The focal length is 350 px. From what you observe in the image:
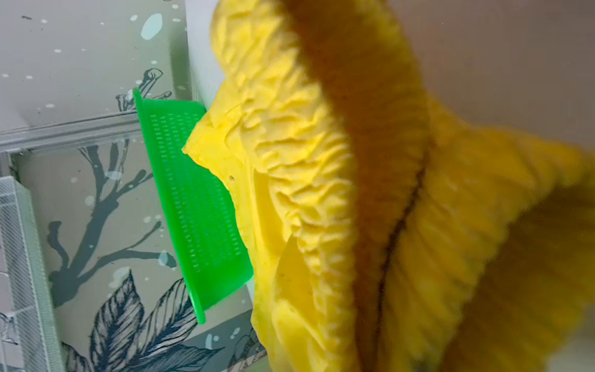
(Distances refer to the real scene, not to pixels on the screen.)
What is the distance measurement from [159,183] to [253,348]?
17.10 inches

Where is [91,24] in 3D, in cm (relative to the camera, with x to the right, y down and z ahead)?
(-31.4, -24.2, 63.9)

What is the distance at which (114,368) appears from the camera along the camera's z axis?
0.782 metres

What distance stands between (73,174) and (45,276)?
0.661 ft

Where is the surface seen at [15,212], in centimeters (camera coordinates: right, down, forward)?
(-49.8, 4.3, 78.1)

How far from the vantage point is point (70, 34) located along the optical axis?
0.648 meters

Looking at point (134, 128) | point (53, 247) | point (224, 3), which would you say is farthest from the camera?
point (134, 128)

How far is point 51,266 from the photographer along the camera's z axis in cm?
81.2

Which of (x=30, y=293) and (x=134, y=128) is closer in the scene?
(x=30, y=293)

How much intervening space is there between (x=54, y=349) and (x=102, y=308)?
0.298 ft

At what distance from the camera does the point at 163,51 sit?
0.731 m

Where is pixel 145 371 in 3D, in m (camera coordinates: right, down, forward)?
(-0.284, 0.339, 0.788)

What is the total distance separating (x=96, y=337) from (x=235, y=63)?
0.850m

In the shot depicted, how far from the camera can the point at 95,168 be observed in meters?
0.875

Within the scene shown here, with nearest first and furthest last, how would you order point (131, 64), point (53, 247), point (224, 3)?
point (224, 3), point (131, 64), point (53, 247)

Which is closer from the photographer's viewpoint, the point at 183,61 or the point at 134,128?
the point at 183,61

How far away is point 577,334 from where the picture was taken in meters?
0.085

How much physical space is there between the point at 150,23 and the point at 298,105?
2.236 ft

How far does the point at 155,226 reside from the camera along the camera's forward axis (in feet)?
2.839

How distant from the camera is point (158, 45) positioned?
71.4 cm

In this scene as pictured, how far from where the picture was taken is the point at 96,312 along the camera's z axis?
0.802m

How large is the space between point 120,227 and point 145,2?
443 mm

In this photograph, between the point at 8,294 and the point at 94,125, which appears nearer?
the point at 8,294
